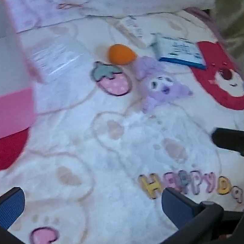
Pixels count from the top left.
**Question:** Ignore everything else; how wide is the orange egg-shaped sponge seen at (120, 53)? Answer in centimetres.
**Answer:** 5.5 centimetres

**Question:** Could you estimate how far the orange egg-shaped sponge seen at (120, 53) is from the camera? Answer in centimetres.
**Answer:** 39.3 centimetres

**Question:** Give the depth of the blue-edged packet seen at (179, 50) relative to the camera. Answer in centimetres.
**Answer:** 44.4 centimetres

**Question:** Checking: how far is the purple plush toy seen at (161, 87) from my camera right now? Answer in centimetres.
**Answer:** 37.9 centimetres

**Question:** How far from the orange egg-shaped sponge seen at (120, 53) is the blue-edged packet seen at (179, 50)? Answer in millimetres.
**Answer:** 154 millimetres

